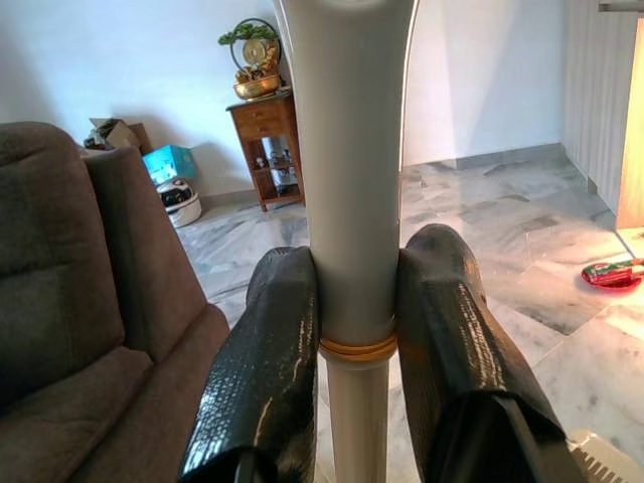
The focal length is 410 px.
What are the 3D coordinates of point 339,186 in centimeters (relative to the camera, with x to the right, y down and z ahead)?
(0.3, -1.0, 8.1)

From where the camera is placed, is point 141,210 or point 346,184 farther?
point 141,210

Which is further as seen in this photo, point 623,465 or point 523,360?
point 623,465

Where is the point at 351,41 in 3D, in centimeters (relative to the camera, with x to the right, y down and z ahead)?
(0.4, -3.2, 6.5)

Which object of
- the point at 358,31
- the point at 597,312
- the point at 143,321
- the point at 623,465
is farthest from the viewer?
the point at 597,312

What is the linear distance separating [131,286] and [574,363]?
107.9cm

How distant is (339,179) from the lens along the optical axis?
80 millimetres

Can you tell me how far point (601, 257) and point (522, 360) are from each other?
162.1 cm

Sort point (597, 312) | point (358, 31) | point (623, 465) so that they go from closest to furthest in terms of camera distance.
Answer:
point (358, 31) → point (623, 465) → point (597, 312)

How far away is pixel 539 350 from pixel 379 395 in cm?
118.2

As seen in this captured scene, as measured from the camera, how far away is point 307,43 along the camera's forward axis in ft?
0.221

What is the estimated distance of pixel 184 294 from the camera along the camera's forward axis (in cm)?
82.3

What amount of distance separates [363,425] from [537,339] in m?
1.220

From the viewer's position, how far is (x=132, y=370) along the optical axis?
0.721 metres

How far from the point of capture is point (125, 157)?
0.751 meters

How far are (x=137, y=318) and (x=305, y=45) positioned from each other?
78.5 centimetres

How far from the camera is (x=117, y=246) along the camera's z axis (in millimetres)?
736

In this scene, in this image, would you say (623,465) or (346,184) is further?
(623,465)

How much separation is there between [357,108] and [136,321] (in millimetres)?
785

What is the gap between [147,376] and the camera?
74.3cm

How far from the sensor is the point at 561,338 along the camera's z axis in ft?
3.742

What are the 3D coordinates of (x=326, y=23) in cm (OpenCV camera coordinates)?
(0.0, -3.3, 6.3)

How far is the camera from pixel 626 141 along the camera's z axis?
4.488 ft
